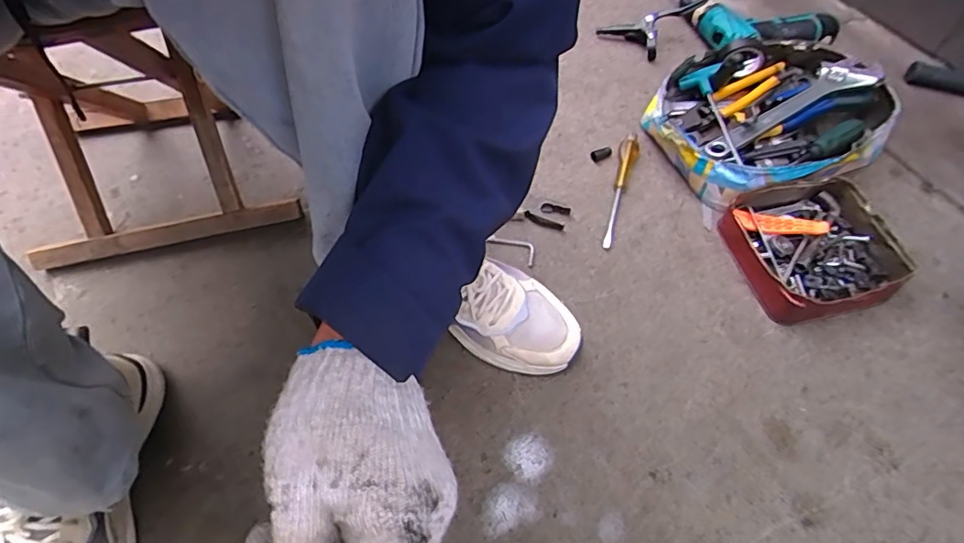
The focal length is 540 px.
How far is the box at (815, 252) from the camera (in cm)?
62.8
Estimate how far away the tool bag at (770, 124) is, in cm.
73.7
